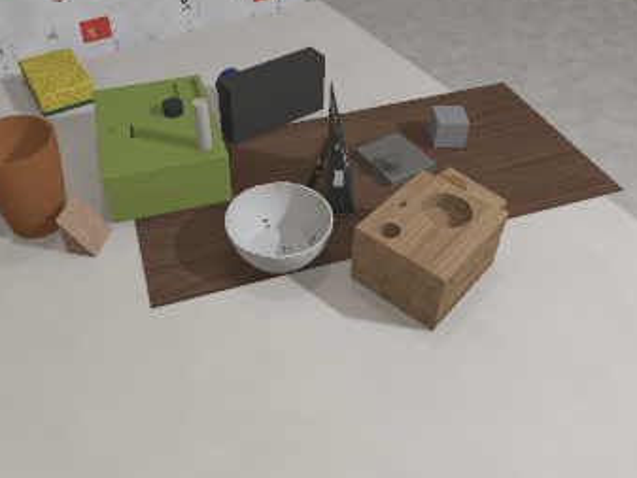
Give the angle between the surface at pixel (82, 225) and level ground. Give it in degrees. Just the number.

56

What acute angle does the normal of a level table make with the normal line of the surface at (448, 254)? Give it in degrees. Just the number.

0

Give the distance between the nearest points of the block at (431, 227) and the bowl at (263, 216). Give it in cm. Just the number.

2.5

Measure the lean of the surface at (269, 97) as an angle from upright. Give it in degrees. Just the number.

0

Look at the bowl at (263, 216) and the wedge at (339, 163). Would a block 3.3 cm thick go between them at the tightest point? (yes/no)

no

